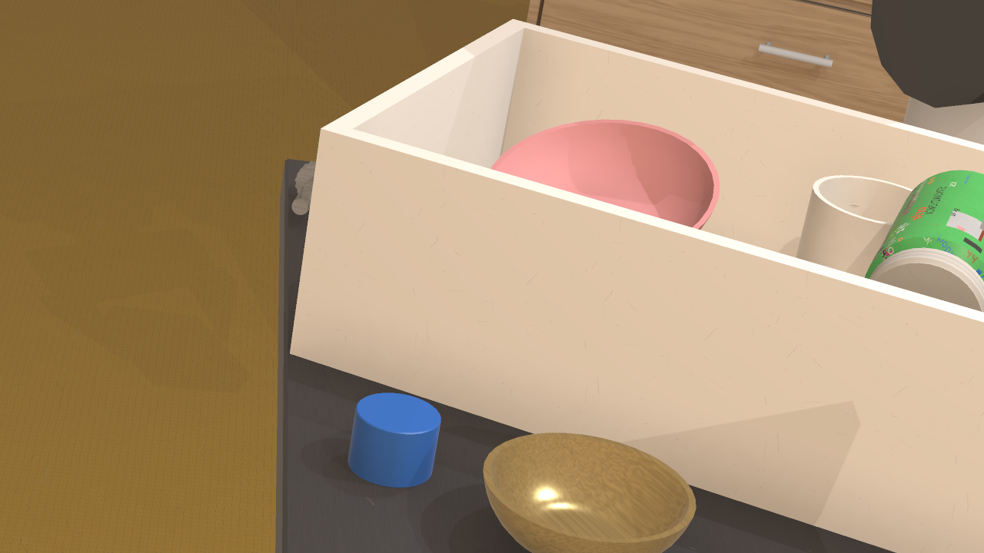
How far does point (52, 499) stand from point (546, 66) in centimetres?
123.2

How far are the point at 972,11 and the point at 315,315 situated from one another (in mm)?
411

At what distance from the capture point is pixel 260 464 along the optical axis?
238.2 cm

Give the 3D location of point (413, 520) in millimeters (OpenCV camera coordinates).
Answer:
(-34, 106, 878)

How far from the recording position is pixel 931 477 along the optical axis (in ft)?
2.965

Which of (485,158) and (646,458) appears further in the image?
(485,158)

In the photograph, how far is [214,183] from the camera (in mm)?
3173

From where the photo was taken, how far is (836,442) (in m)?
0.915

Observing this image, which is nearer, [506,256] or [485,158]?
[506,256]

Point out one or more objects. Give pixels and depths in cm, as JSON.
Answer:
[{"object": "bowl", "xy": [586, 495], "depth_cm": 90.6}]

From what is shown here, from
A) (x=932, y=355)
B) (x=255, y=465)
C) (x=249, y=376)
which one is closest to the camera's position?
(x=932, y=355)

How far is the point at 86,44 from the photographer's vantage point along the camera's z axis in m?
3.692

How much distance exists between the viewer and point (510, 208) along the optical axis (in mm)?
938

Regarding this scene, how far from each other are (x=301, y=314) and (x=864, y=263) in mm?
286

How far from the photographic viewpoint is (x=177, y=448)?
2.384 meters

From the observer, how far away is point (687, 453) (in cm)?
94.4

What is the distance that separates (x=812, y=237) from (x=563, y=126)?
0.462 feet

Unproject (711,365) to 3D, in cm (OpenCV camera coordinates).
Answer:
(10.0, 4.1, 92.6)
